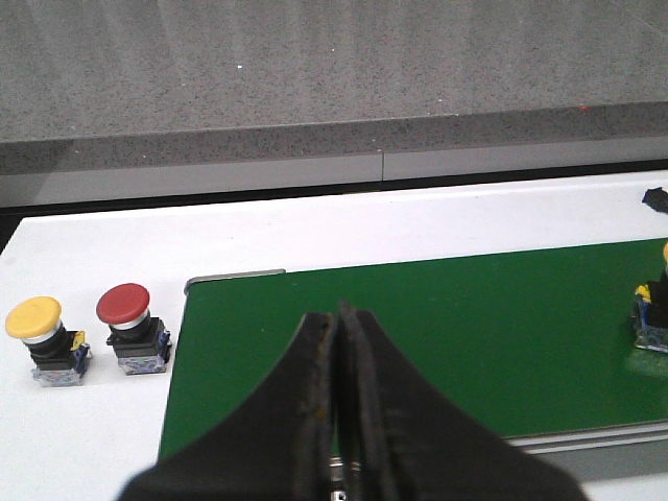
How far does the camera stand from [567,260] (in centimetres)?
40.4

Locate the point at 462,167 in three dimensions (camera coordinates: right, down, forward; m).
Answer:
(0.148, -0.069, 0.593)

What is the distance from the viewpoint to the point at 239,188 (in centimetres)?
59.5

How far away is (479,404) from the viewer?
31.5 cm

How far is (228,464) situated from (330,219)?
505mm

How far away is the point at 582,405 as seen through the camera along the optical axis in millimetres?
311

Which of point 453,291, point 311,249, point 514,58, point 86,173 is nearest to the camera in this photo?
point 453,291

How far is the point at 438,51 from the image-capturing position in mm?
653

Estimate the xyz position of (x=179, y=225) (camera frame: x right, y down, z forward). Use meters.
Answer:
(-0.172, -0.002, 0.567)

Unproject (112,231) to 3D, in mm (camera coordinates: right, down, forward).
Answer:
(-244, 4, 564)

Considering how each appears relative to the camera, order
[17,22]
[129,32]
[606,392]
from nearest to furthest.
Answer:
[606,392], [129,32], [17,22]

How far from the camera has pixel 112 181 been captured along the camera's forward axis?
57.5 centimetres

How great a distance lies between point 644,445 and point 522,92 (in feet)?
1.221

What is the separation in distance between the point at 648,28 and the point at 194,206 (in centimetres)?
62.8

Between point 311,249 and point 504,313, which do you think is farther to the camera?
point 311,249

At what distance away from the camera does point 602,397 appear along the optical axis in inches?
12.35

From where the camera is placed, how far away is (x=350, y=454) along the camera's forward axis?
102mm

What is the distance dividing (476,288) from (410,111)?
232 millimetres

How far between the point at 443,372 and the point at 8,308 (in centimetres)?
40.8

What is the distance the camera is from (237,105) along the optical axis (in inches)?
22.35

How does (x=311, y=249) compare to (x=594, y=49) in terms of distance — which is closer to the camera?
(x=311, y=249)

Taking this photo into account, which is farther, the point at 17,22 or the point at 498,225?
the point at 17,22

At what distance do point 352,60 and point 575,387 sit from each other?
467mm
